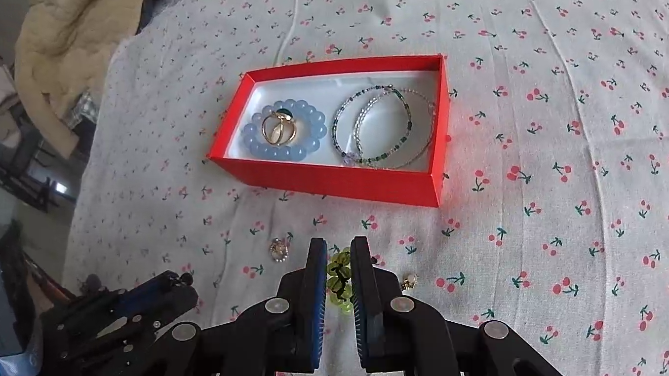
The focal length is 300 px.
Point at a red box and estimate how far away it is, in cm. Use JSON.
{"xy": [388, 186], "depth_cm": 18.9}
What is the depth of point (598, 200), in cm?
15.3
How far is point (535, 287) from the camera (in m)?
0.151
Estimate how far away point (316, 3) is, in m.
0.355
